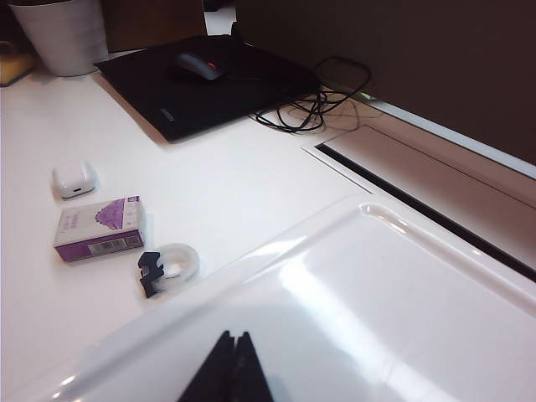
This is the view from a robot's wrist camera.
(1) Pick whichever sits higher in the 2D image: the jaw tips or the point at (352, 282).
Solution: the point at (352, 282)
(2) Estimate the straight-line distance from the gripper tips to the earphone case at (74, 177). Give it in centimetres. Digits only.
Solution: 40.8
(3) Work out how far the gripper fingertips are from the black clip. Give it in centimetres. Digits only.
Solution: 25.7
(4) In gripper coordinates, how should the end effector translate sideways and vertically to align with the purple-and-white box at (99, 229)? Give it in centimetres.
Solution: left: 15.5, down: 12.5
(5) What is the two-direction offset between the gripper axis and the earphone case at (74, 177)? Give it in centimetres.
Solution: left: 22.4, down: 12.5
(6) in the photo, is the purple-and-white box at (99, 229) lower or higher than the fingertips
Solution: higher
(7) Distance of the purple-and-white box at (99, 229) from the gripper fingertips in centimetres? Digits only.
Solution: 29.7
